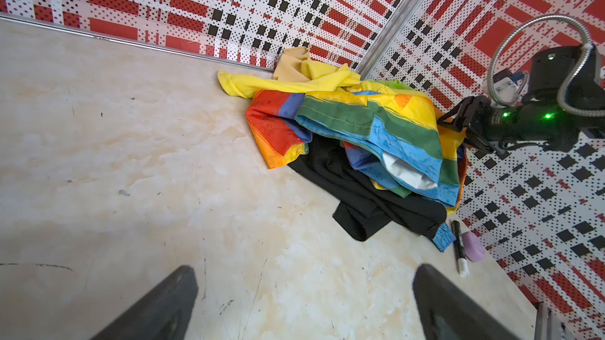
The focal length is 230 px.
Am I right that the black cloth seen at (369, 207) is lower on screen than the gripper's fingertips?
No.
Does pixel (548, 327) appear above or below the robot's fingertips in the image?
In the image, pixel (548, 327) is below the robot's fingertips.
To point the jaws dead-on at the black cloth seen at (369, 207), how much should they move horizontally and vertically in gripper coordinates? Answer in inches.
Move 4.6 in to the right and 6.8 in down.
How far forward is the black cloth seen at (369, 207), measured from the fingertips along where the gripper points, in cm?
Approximately 24.7 cm.
